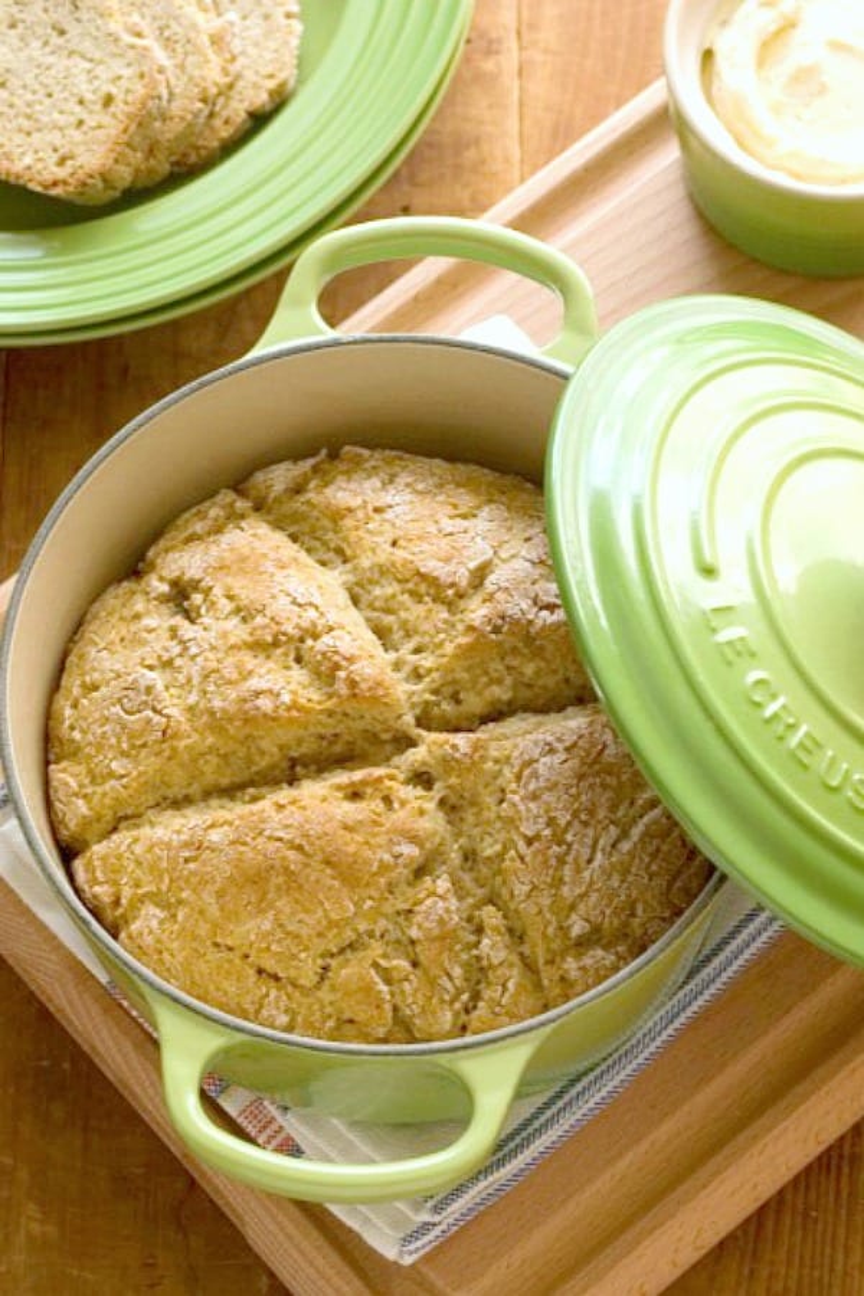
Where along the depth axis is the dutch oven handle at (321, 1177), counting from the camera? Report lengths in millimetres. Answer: 848 mm
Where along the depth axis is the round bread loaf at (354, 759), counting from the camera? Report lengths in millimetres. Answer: 937 mm
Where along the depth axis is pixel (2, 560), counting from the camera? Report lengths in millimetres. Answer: 1132 mm
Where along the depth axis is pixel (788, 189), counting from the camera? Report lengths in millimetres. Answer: 1054 mm
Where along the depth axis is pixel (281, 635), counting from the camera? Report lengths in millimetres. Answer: 937 mm
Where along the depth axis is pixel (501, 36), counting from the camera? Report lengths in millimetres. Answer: 1229 mm
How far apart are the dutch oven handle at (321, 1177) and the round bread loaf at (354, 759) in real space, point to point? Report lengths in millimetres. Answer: 153 mm
